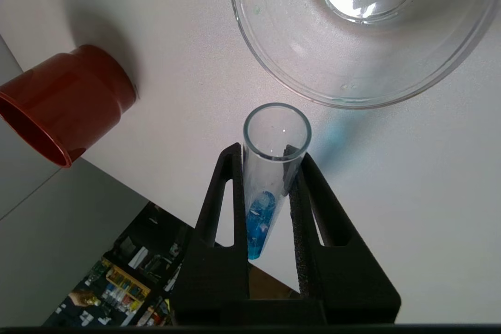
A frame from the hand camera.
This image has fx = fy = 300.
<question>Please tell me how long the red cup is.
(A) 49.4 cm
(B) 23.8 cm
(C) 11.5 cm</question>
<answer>(C) 11.5 cm</answer>
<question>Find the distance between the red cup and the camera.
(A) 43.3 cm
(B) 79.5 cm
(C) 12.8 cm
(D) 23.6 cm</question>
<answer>(D) 23.6 cm</answer>
